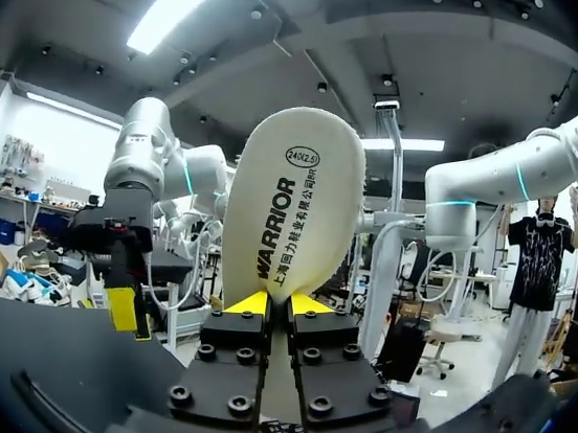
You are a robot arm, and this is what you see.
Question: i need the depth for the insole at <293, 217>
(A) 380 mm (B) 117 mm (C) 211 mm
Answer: B

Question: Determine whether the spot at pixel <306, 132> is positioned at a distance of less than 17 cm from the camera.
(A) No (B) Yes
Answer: B

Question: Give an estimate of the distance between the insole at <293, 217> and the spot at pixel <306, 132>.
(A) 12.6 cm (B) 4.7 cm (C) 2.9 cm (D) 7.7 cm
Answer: B

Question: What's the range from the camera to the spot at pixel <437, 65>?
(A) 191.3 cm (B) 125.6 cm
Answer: A

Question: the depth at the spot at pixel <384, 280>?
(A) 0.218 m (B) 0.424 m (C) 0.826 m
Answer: C

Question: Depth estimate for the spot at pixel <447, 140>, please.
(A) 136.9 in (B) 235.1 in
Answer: A

